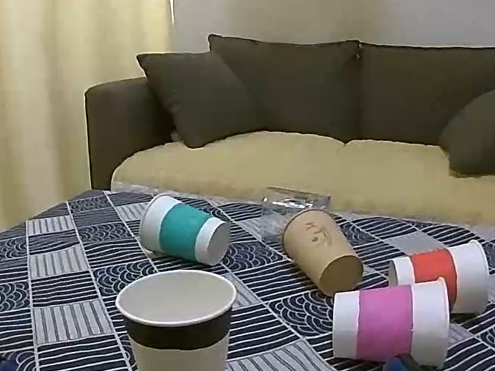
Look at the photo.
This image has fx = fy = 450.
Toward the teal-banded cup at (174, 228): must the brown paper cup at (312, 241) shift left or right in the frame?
Left.

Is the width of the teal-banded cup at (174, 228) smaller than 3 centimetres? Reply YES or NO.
NO.

